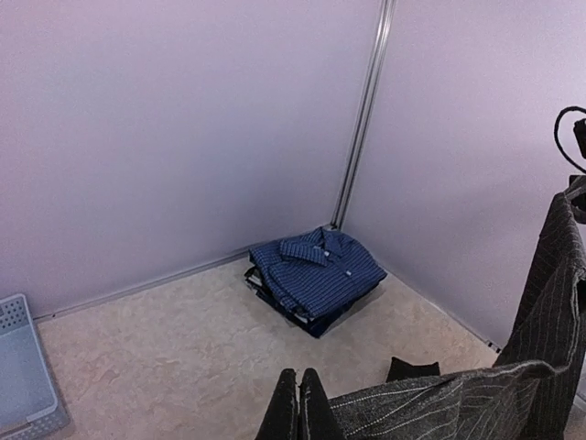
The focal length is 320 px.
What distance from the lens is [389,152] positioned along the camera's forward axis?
92.1cm

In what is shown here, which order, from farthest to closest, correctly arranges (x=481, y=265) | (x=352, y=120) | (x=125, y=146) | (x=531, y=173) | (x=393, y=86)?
(x=352, y=120) → (x=393, y=86) → (x=481, y=265) → (x=531, y=173) → (x=125, y=146)

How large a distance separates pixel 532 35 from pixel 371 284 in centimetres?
72.4

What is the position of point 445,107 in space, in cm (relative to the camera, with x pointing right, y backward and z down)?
(39.5, -74.7, -29.5)

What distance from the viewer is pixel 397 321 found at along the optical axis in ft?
2.45

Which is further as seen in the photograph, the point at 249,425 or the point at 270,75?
the point at 270,75

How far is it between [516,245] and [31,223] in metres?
1.08

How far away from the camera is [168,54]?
0.52m

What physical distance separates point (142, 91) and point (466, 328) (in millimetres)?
992

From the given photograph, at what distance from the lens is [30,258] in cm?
50.1

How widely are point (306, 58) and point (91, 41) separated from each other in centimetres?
49.2

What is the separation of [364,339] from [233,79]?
0.64 meters

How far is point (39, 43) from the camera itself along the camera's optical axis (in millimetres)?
351

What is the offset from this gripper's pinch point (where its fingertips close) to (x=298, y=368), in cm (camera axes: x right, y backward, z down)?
(0.9, -50.3, 24.3)

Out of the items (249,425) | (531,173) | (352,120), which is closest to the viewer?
(249,425)

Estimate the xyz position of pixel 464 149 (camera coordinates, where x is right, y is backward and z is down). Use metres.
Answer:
(0.436, -0.736, -0.181)

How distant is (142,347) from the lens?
0.56 metres

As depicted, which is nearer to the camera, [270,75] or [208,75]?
[208,75]

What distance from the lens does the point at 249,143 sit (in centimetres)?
74.3

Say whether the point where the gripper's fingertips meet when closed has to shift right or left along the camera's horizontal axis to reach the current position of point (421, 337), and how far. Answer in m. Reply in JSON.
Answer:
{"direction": "right", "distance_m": 0.308}

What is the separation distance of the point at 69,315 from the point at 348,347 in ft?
2.05

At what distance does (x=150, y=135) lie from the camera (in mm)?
575

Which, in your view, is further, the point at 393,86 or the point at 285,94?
the point at 393,86

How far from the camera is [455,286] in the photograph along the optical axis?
0.84m

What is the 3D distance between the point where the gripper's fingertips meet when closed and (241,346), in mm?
575

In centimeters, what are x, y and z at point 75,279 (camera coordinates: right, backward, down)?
(-48.1, -59.3, 12.8)

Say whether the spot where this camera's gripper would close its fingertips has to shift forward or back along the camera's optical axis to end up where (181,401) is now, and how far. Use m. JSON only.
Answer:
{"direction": "forward", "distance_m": 0.394}
